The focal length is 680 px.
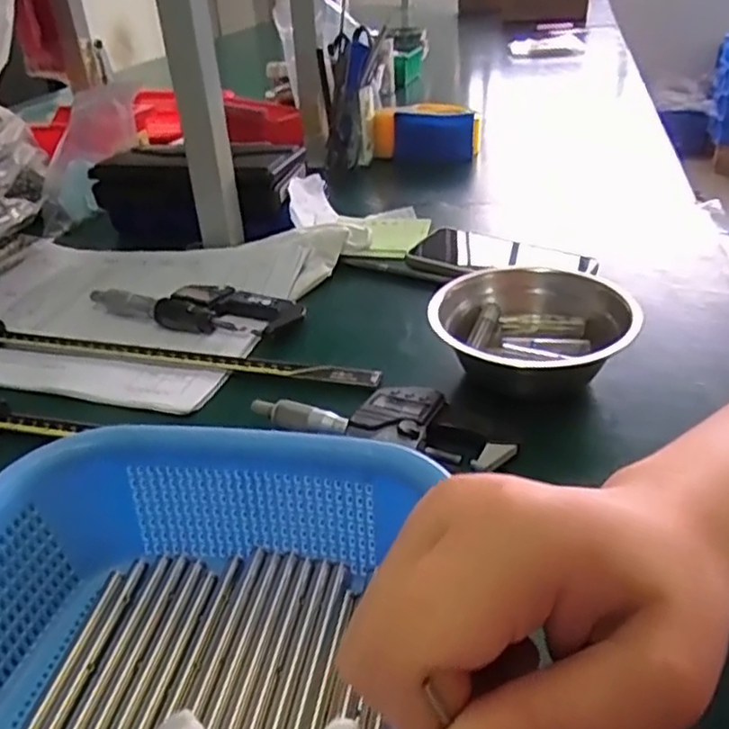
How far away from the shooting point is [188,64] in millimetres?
536

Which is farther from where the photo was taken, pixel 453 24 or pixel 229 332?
pixel 453 24

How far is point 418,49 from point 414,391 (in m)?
1.059

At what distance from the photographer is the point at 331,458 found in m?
0.297

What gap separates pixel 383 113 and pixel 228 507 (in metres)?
0.617

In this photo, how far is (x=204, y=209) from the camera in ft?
1.997

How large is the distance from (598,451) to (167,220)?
458 mm

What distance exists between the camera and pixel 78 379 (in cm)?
47.7

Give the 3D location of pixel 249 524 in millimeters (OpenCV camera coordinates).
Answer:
(-54, 76, 324)

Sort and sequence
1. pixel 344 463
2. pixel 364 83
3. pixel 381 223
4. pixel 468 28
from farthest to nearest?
pixel 468 28 > pixel 364 83 > pixel 381 223 > pixel 344 463

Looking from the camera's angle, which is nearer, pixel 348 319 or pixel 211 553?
pixel 211 553

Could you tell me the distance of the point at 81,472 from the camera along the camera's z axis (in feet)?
1.013

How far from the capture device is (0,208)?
613 mm

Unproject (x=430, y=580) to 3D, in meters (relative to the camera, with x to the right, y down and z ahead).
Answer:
(0.014, 0.045, 0.143)

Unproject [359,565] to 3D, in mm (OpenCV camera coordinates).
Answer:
(-2, 93, 317)

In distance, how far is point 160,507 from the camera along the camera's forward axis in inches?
12.83

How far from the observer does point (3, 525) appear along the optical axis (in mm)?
294

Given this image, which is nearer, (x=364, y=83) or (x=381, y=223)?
(x=381, y=223)

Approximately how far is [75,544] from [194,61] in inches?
15.21

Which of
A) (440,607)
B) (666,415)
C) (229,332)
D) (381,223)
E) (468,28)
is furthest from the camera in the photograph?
(468,28)

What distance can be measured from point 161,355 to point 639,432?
32.7cm

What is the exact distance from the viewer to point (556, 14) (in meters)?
1.814

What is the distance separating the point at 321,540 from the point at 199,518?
6.0 cm
